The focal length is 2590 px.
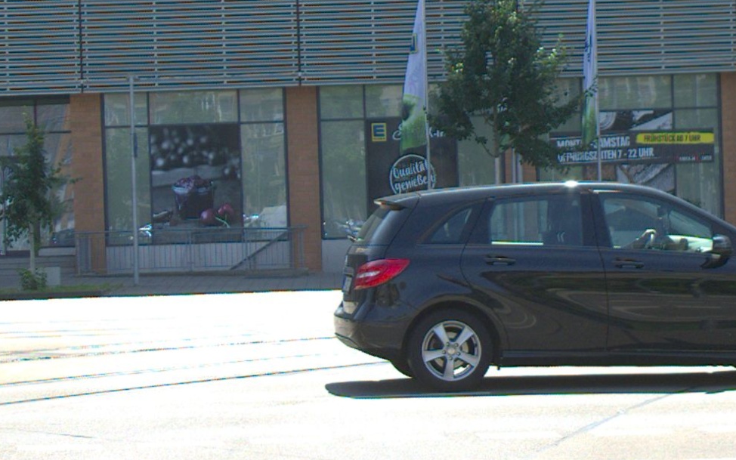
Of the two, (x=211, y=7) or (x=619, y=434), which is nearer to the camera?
(x=619, y=434)

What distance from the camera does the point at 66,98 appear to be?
6640 centimetres

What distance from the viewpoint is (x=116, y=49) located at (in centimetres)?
6367

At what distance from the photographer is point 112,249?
6397 cm

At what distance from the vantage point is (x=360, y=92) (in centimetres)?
6424

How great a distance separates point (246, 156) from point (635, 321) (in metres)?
45.3

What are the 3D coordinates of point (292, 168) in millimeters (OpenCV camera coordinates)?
(-1875, -1512, 64227)

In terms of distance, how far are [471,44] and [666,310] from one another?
146 ft

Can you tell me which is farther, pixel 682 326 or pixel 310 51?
pixel 310 51

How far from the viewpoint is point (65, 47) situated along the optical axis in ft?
209

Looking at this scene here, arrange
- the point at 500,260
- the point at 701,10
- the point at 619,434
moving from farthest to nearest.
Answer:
the point at 701,10
the point at 500,260
the point at 619,434

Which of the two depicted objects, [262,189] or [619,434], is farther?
[262,189]

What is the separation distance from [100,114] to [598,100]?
14.2 metres

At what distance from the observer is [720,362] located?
19.8 metres

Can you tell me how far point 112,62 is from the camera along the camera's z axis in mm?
63682

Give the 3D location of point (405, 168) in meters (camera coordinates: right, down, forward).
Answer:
(0.93, -1.51, 64.20)

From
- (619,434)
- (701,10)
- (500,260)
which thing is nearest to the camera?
(619,434)

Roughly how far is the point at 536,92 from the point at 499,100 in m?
1.45

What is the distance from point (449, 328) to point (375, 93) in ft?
149

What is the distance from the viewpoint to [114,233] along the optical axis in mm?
64216

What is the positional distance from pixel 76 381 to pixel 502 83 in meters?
33.5

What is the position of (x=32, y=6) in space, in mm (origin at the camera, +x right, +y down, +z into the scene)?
(-8272, -5487, 63680)

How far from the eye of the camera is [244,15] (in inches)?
2505
